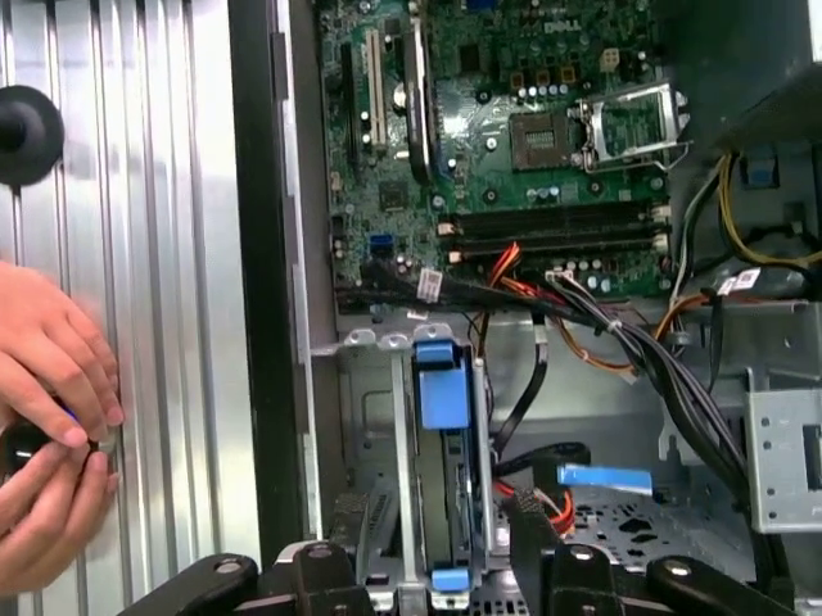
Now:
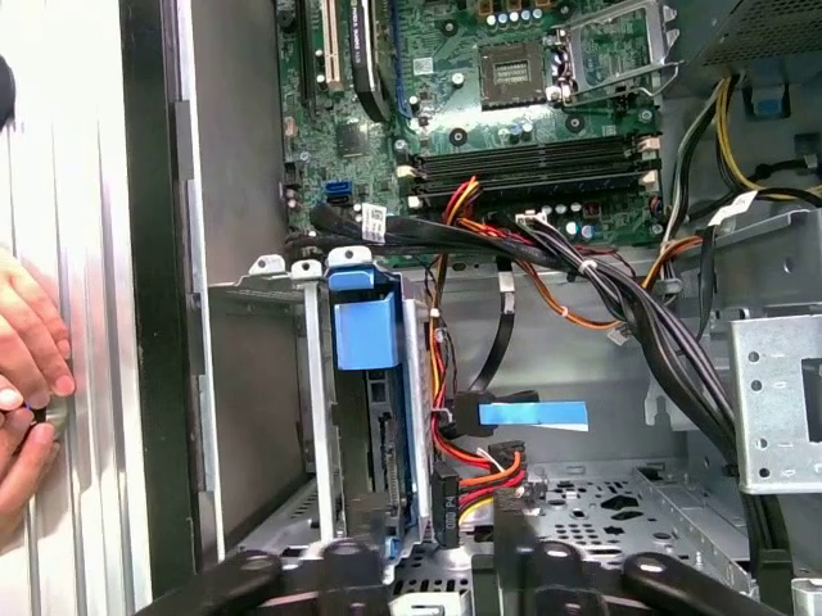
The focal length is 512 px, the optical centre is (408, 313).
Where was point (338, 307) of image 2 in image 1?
[422, 375]
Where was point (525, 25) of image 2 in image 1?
[552, 97]
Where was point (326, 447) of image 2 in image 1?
[409, 492]
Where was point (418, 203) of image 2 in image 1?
[457, 258]
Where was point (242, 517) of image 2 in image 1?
hidden
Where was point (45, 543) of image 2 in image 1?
[94, 564]
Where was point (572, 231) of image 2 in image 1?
[593, 285]
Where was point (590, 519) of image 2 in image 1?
[612, 541]
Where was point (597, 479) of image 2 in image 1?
[611, 502]
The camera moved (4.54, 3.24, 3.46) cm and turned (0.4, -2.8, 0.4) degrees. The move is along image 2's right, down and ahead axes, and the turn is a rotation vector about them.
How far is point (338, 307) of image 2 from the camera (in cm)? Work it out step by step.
Same point in image 1: (422, 375)
Lens distortion: small
With the camera's turn undone = (422, 375) rotated by (-0.4, 2.8, -0.4) degrees = (448, 379)
Disparity in x = 448 - 338 = 110 px
Pixels from centre = 448 - 408 = 40 px
Depth = (focal length * move right - pixels from centre * move ahead) / disparity = (512 * 4.54 - 40 * 3.46) / 110 = (2324.48 - 138.4) / 110 = 2186.08 / 110 = 19.9 cm
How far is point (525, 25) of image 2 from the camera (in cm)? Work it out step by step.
Same point in image 1: (552, 97)
Lens distortion: small
With the camera's turn undone = (552, 97) rotated by (-0.4, 2.8, -0.4) degrees = (577, 97)
Disparity in y = 97 - 25 = 72 px
Pixels from centre = 97 - 313 = -216 px
Depth = (focal length * move down - pixels from centre * move ahead) / disparity = (512 * 3.24 - (-216) * 3.46) / 72 = (1658.88 - (-747.36)) / 72 = 2406.24 / 72 = 33.4 cm
